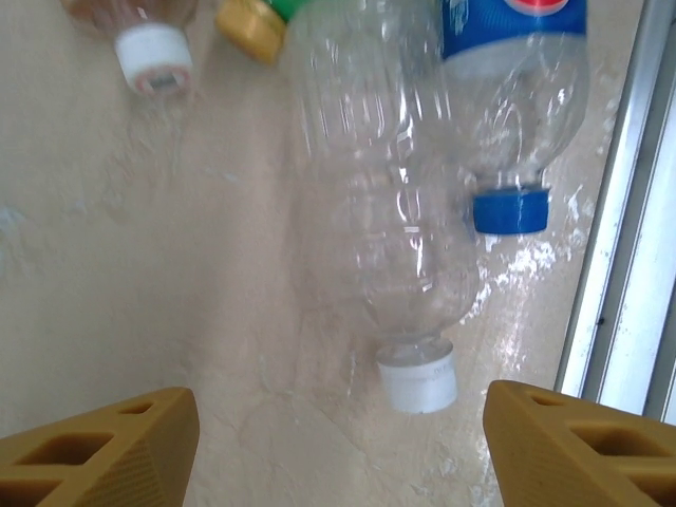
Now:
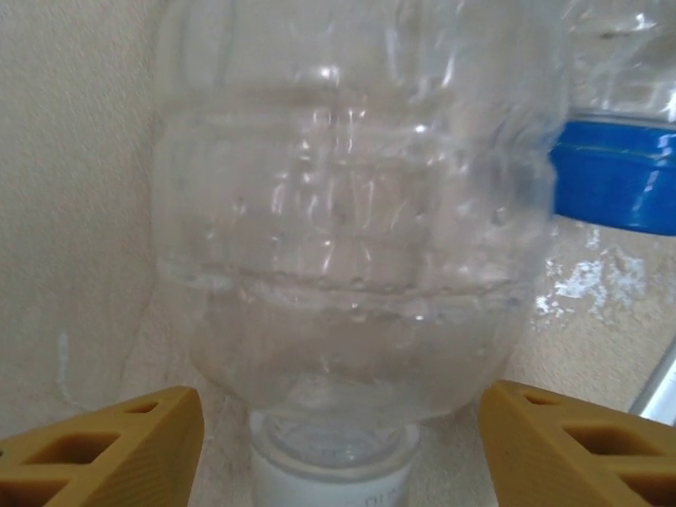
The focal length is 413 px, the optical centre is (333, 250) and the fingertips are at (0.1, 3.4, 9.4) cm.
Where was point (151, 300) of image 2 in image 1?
[303, 326]
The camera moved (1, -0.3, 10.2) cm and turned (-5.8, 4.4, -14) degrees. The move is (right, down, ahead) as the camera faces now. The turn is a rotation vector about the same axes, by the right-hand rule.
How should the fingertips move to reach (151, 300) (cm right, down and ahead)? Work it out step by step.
Same point in image 1: (303, 326)
Lens distortion: small
With the camera's turn undone = (303, 326) rotated by (5.8, -4.4, 14) degrees = (259, 271)
Parallax in x = 259 − 151 = 108 px
Pixels from centre = 259 − 333 = -74 px
Depth = (focal length × move right − pixels from centre × move ahead) ÷ parallax = (413 × 1 − (-74) × 10.2) ÷ 108 = (413 − (-754.8)) ÷ 108 = 1167.8 ÷ 108 = 10.8 cm
Right of the camera = (x − centre x) × depth ÷ focal length = (151 − 333) × 10.8 ÷ 413 = -4.8 cm
Down from the camera = (y − centre y) × depth ÷ focal length = (300 − 250) × 10.8 ÷ 413 = 1.3 cm
From the fingertips = (right, down, depth) − fingertips = (-4.8, 1.3, 10.8) − (0.1, 3.4, 9.4) = (-4.9, -2.1, 1.4) cm
Between the fingers? no
